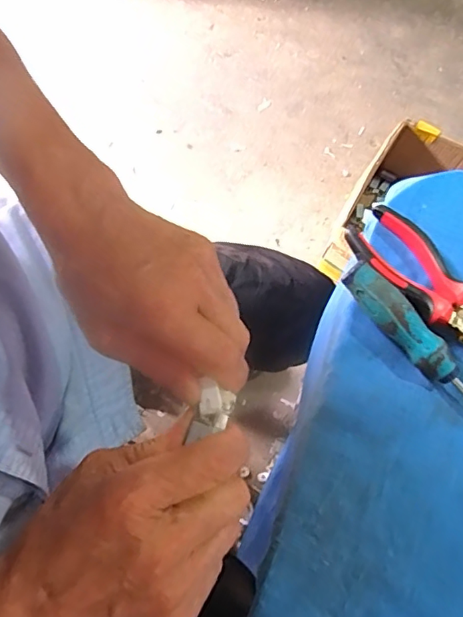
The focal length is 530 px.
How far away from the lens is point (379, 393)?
40.1 centimetres

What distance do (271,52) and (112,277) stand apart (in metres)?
1.16

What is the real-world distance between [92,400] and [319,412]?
0.709 ft

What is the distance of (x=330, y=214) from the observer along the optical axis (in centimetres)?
114.8

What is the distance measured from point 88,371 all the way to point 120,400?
0.04m

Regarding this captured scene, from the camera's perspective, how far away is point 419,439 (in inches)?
15.43

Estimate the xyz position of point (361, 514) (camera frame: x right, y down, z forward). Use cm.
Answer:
(8.9, 13.8, 37.7)

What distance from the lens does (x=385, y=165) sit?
42.92 inches

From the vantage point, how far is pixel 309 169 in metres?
1.18

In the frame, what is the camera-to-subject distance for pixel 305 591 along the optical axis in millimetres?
363

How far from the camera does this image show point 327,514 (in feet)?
1.23

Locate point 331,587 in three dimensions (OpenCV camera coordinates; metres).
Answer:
(0.065, 0.178, 0.364)

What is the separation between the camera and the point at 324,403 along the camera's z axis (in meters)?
0.40

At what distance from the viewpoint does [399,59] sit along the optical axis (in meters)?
1.28

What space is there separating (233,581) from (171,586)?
0.37m

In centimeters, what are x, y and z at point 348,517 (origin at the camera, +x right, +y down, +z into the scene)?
(8.0, 13.9, 37.6)

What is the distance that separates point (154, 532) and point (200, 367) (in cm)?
7.9
